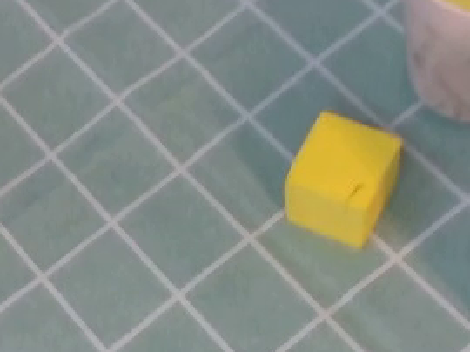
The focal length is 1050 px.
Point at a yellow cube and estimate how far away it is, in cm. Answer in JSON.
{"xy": [342, 176], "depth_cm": 44.3}
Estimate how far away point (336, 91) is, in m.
0.498
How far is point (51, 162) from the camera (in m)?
0.509
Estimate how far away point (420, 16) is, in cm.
42.1
